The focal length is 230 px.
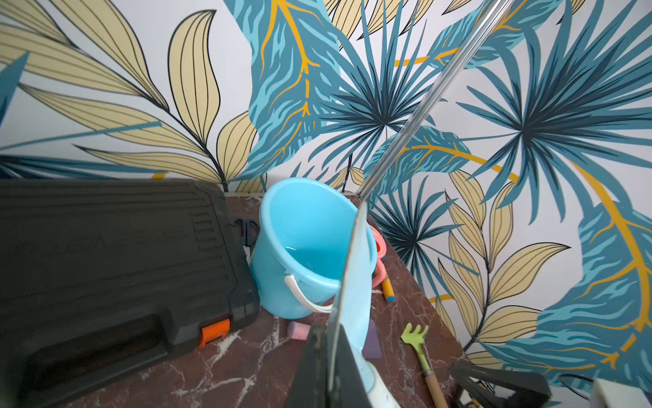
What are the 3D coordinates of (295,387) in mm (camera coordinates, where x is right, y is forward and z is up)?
(-8, 62, -47)

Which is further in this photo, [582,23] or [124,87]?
[582,23]

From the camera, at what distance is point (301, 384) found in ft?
0.207

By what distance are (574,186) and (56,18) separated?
0.926 m

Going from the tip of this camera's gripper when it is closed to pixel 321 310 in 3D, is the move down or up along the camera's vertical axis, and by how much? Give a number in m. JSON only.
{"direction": "down", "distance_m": 0.098}

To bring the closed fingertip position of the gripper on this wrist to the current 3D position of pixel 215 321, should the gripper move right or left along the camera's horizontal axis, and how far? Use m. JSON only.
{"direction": "left", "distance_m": 0.154}

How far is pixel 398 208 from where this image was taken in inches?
32.88

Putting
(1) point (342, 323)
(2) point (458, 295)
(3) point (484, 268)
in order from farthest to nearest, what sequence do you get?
(2) point (458, 295)
(3) point (484, 268)
(1) point (342, 323)

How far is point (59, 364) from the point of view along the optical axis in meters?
0.249

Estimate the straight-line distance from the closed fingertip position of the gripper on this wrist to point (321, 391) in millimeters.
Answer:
30

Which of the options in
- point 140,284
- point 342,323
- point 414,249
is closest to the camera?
point 342,323

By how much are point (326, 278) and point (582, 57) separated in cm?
69.6

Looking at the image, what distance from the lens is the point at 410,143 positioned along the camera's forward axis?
0.797 meters

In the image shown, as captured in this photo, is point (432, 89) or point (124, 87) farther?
point (432, 89)

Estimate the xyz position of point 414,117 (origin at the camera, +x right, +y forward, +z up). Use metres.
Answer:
(0.297, 0.759, 0.265)

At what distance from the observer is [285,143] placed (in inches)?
23.41

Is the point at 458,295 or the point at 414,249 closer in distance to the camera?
the point at 458,295

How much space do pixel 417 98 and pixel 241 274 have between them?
0.692 meters

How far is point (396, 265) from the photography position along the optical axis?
0.726 meters

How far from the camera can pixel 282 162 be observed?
0.630m

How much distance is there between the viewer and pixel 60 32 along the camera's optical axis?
29.1 cm

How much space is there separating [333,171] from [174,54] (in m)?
0.509

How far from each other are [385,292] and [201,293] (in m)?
0.446

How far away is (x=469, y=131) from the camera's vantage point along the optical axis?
657 mm

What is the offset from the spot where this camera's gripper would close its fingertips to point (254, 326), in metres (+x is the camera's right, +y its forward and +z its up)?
(-0.125, 0.310, -0.154)

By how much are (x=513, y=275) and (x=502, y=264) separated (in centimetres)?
3.2

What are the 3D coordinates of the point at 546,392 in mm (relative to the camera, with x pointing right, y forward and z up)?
(199, 204, -159)
